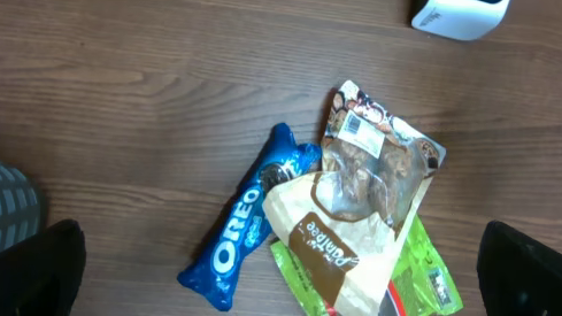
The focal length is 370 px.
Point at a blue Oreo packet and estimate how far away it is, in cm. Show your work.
Position in the image: (209, 276)
Edges: (202, 295), (298, 145)
Size in pixels = sqrt((298 - 202)**2 + (295 - 145)**2) = 178 px
Physical size ~ 17.6 cm
Depth = focal length * physical size / size in pixels = 370 * 17.6 / 178 = 36.6 cm
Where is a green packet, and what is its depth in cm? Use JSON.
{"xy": [421, 294], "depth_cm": 40.1}
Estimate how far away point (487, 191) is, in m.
0.451
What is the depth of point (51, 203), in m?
0.388
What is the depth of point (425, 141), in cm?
43.2
